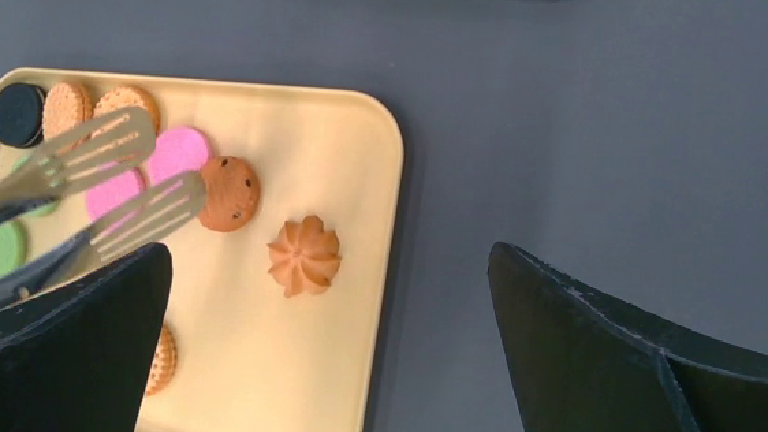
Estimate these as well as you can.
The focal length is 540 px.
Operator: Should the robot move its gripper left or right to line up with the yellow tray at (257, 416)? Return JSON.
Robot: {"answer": "left"}
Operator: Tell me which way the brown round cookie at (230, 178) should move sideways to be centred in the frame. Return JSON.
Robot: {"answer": "right"}
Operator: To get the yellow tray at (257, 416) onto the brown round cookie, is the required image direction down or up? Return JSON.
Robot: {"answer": "up"}
